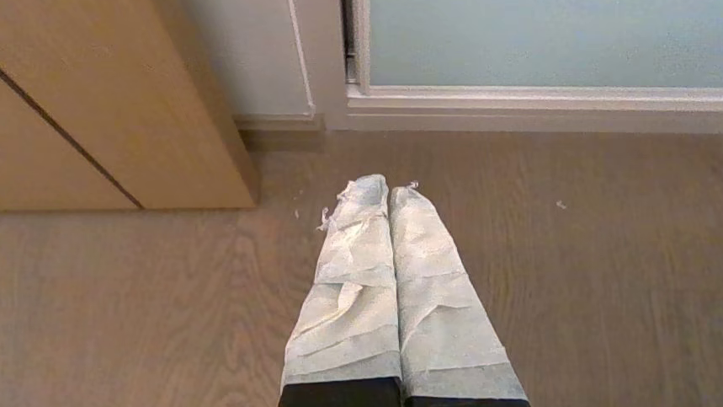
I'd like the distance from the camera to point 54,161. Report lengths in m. 0.612
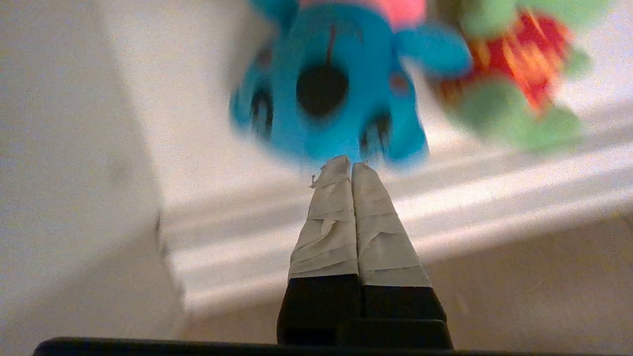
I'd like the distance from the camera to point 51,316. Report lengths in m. 0.176
